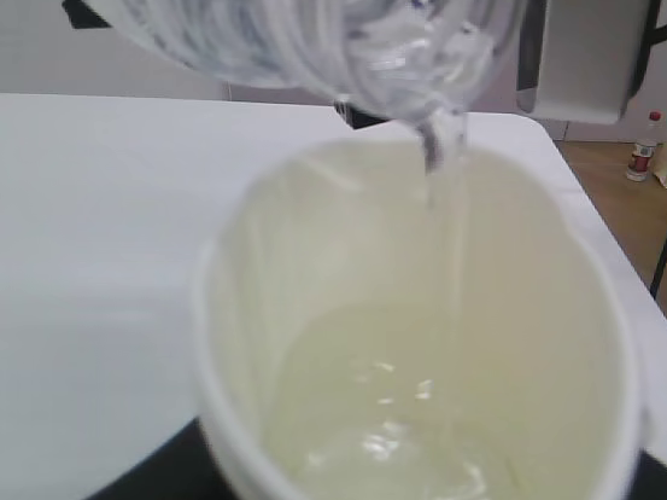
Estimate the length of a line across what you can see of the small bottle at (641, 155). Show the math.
Actual span ≈ 22.2 cm
Endpoints: (634, 180), (655, 111)
Apparent span = √((655 - 634)² + (180 - 111)²) = 72 px
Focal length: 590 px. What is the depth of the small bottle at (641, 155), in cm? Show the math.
Depth = focal length · actual span / apparent span = 590 · 22.2 / 72 = 181.9 cm
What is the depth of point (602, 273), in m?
0.321
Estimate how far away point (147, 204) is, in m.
0.357
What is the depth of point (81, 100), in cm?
48.2
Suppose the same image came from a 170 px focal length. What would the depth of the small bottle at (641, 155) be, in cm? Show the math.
Depth = focal length · actual span / apparent span = 170 · 22.2 / 72 = 52.4 cm
